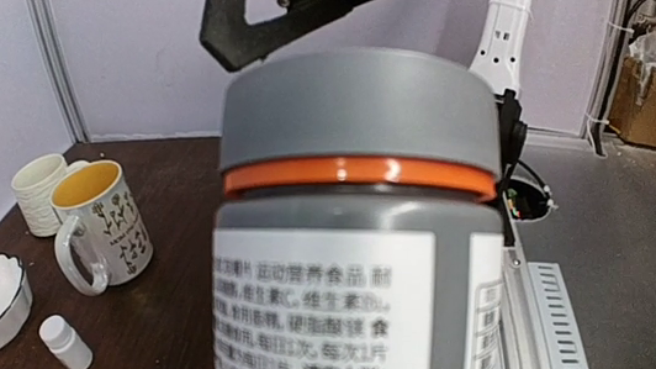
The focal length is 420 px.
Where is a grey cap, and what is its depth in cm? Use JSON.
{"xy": [345, 101], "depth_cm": 5.2}
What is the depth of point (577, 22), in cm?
53.1
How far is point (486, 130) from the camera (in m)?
0.060
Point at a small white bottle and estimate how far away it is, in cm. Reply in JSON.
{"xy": [57, 332], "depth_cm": 31.0}
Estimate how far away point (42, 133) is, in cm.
65.7
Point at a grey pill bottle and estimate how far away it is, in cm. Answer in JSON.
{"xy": [359, 242], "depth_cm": 5.0}
